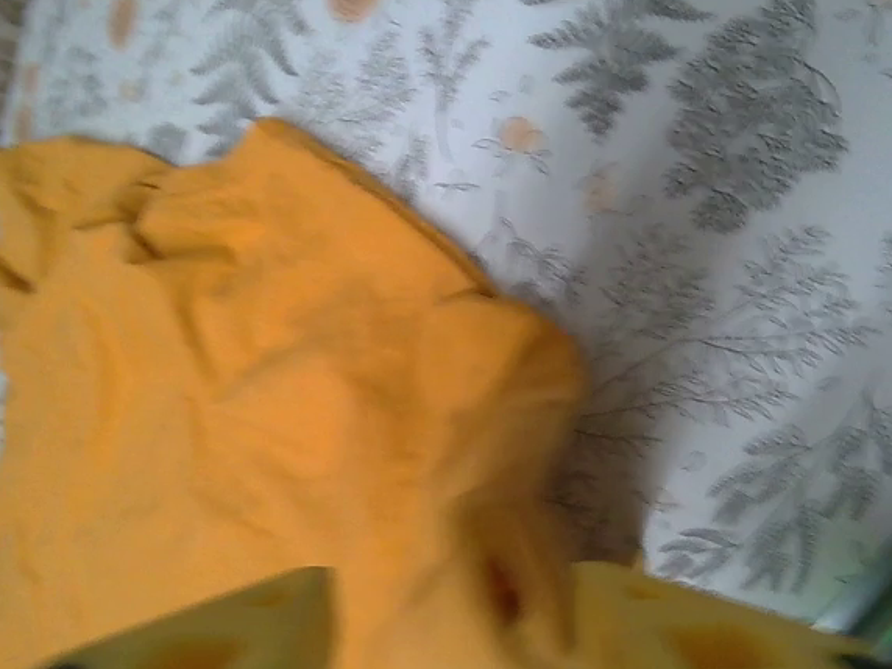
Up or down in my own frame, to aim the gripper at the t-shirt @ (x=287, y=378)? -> Down
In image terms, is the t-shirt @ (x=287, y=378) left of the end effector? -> Yes
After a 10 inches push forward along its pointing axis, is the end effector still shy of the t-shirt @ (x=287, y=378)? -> No
